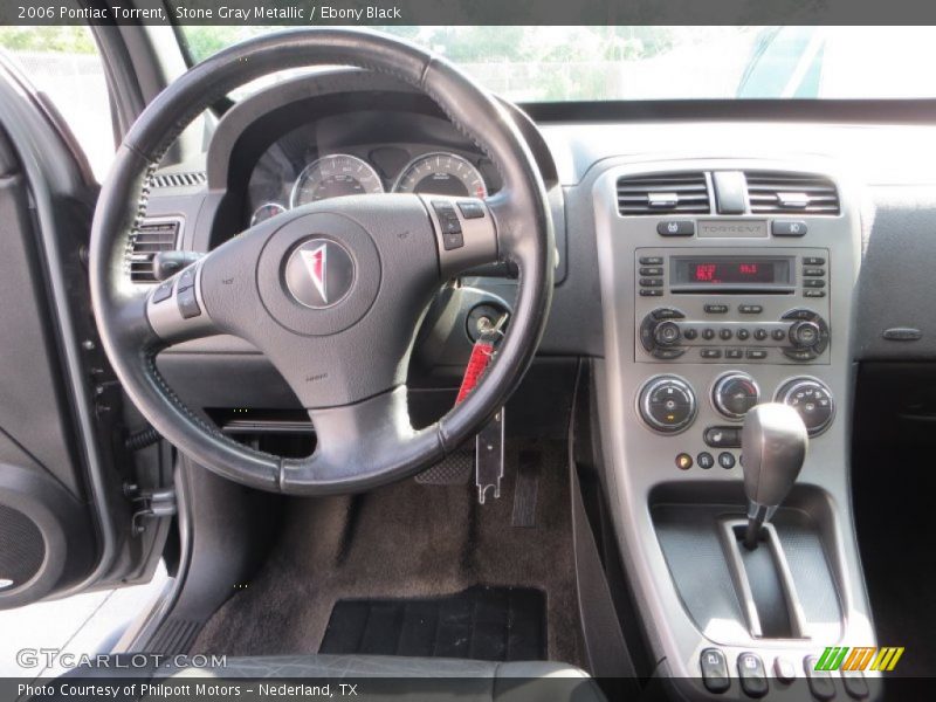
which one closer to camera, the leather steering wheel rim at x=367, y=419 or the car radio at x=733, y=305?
The leather steering wheel rim
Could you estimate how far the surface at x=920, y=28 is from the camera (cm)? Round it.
Roughly 111 centimeters
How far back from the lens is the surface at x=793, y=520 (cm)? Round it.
Roughly 99 centimeters
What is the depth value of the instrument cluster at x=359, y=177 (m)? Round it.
Roughly 1.05 meters
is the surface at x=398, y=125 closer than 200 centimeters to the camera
Yes
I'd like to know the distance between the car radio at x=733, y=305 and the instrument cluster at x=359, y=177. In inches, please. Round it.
Roughly 17 inches
